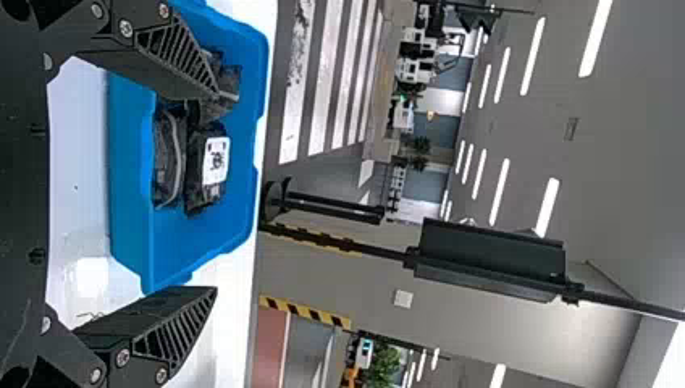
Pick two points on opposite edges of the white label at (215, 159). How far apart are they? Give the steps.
Real span ≈ 6.5 cm
Opposite edges: (214, 182), (218, 137)
Span in pixels = √((218 − 214)² + (182 − 137)²) = 45 px
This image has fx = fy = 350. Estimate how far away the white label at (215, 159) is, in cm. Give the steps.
Depth = focal length × real span ÷ span in pixels = 350 × 6.5 ÷ 45 = 50.6 cm
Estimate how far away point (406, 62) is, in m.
9.266
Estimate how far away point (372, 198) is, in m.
9.759
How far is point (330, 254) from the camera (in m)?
2.731
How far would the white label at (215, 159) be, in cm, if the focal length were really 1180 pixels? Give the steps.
Depth = focal length × real span ÷ span in pixels = 1180 × 6.5 ÷ 45 = 170.4 cm
